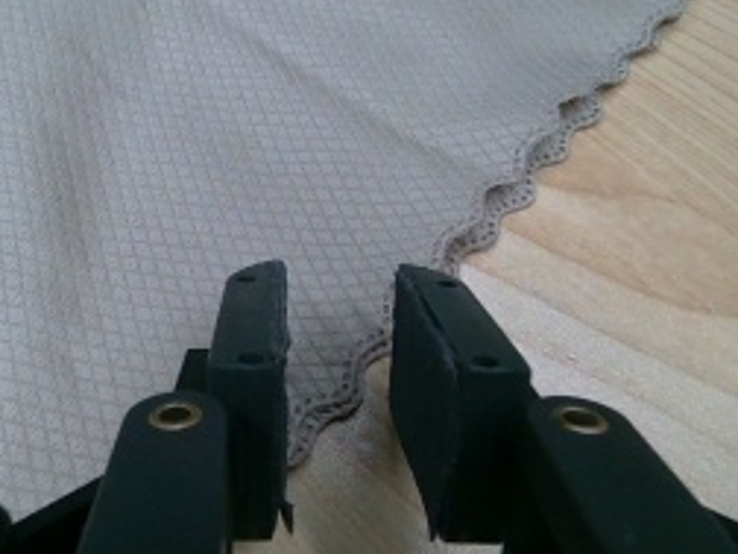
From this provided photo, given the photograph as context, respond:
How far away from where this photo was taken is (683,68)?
15.8 centimetres

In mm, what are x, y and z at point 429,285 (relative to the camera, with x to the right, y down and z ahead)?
(8, 1, 89)

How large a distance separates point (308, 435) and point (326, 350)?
0.055 ft

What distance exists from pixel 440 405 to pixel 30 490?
0.059m

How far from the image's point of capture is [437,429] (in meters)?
0.077

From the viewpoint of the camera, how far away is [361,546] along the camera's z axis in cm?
9.9

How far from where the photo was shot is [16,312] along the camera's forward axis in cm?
11.1

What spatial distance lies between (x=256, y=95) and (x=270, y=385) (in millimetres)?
90

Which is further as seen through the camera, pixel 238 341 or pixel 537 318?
pixel 537 318

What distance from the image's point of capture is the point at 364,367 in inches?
4.06

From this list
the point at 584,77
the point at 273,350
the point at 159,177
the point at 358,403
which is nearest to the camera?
the point at 273,350

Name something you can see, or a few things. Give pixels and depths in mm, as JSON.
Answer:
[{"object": "cloth", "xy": [153, 168], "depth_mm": 130}]

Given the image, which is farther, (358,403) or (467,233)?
(467,233)

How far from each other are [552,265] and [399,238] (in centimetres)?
2.9

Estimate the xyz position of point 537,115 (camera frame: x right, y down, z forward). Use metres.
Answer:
(0.036, -0.035, 0.146)

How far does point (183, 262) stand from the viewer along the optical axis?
12.0 centimetres

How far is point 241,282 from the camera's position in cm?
9.0

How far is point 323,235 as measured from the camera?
126mm
